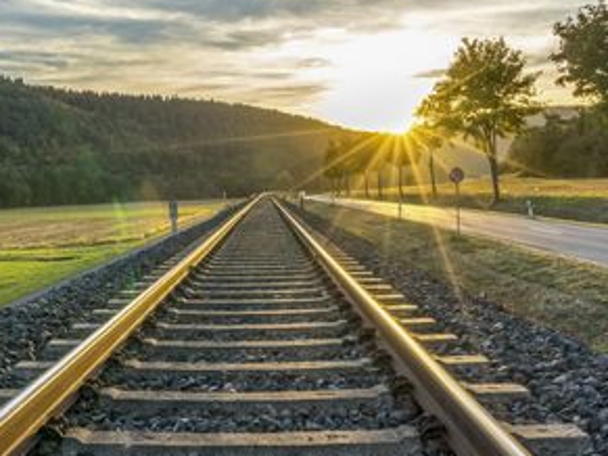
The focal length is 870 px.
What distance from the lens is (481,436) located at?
12.9ft

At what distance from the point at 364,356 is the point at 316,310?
247 centimetres

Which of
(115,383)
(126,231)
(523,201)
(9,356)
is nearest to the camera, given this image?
(115,383)

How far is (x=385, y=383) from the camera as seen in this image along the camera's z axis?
5.59m

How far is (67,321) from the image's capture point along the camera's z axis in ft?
28.6

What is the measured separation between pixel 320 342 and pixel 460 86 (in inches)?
1948

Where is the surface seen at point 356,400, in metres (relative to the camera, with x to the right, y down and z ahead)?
(0.27, 1.00, 5.25)

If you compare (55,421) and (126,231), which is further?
(126,231)

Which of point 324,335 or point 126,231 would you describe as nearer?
point 324,335

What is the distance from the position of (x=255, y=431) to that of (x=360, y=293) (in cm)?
426

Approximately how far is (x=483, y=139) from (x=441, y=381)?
2054 inches

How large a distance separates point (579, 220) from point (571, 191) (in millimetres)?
18476

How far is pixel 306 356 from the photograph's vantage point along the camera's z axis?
265 inches

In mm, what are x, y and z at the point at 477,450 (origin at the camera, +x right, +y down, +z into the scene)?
(699, 934, 3906)

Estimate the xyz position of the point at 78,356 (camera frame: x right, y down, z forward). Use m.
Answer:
(-1.46, 0.84, 5.48)

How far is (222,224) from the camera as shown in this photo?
29.9m

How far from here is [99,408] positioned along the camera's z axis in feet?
16.2

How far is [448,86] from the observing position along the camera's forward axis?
58.2 m

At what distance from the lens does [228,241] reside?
70.3ft

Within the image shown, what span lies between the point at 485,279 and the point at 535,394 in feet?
29.8

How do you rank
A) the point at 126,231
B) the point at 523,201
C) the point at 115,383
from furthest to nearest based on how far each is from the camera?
the point at 523,201 > the point at 126,231 > the point at 115,383

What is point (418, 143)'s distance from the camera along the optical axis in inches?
3208

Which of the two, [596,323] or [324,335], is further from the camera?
[596,323]
